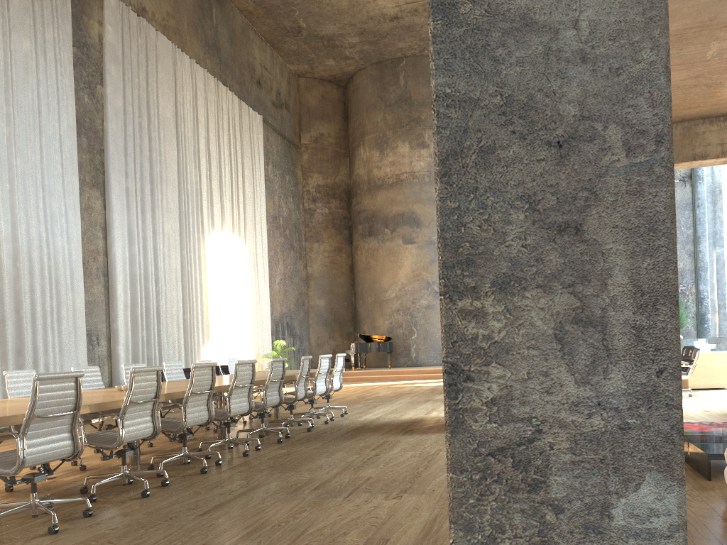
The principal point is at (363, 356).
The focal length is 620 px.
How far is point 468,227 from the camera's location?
1256 mm

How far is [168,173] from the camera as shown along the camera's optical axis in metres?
14.7

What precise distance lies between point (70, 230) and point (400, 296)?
1317 cm

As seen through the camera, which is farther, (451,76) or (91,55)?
(91,55)

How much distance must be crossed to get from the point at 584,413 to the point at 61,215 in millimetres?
11976

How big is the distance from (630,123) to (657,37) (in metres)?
0.16

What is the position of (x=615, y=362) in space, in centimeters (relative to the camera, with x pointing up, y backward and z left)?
(-1, -119, -48)

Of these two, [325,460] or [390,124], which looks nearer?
[325,460]

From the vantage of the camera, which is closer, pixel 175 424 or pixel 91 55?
pixel 175 424

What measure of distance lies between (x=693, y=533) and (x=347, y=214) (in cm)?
2263

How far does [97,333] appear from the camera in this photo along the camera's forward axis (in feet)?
40.5

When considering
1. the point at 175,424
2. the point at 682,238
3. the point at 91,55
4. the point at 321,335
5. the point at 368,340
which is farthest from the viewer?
the point at 321,335

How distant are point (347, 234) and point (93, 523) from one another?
70.9 feet

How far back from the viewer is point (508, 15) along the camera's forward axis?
1.23 m

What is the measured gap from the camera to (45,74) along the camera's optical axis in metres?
11.0

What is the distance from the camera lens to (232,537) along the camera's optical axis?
12.2 ft

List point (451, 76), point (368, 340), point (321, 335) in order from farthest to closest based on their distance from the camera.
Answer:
point (321, 335)
point (368, 340)
point (451, 76)

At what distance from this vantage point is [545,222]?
1.22m

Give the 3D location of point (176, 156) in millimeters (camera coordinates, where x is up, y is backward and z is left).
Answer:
(4835, -15049, 4512)

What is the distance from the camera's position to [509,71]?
1.23 m

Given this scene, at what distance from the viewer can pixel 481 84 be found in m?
1.24

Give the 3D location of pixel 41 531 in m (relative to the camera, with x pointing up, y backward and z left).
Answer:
(-1.13, -4.02, 2.08)

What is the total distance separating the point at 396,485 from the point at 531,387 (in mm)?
3804
